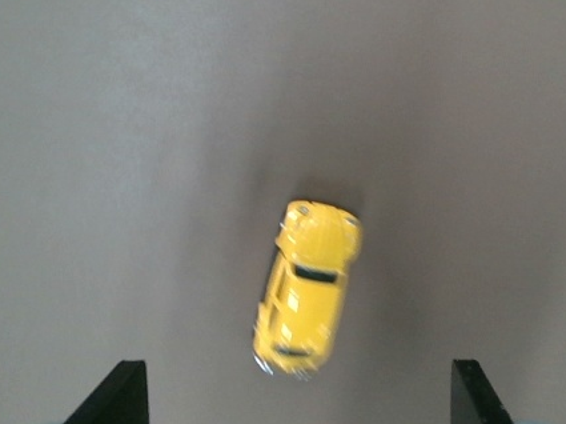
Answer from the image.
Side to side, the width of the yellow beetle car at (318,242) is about 2in.
